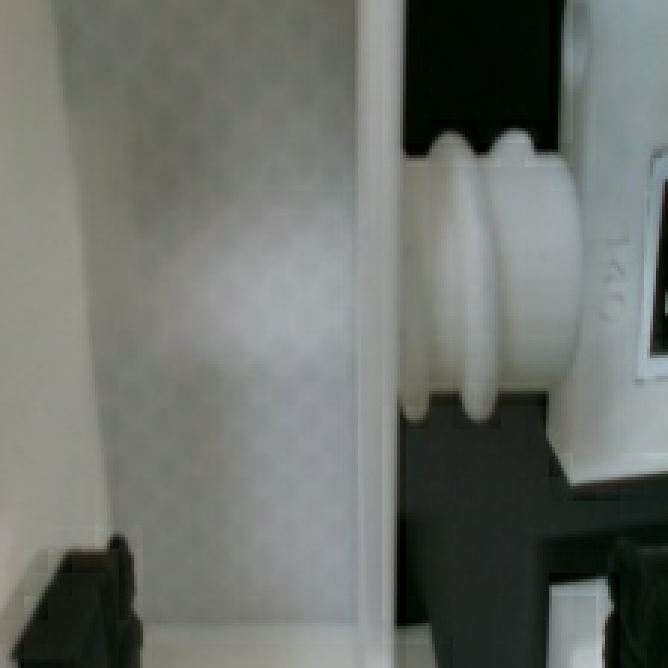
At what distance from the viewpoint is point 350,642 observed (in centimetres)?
11.7

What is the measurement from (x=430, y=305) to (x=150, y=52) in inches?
2.55

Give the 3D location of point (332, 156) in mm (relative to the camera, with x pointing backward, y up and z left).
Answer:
(-97, 20, 1)

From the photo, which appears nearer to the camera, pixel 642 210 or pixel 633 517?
pixel 642 210

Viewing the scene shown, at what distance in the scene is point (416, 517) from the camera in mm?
114

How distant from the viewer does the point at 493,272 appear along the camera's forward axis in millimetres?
62

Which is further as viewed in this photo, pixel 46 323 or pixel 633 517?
pixel 633 517

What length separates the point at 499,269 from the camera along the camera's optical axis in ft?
0.207

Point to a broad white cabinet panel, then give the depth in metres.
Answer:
(210, 299), 0.103 metres

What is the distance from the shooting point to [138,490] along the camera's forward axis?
11.2 centimetres

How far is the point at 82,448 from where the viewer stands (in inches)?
4.05

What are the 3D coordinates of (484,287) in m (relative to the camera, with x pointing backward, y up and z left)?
(-0.061, 0.003, -0.019)

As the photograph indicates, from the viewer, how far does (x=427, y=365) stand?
6.5 cm

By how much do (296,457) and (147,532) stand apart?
3.8 centimetres

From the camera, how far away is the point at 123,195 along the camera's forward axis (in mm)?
98

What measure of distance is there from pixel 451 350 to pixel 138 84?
69mm

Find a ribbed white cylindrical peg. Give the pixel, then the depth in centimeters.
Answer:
[478,284], 6.1 centimeters

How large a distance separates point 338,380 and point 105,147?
5.6cm
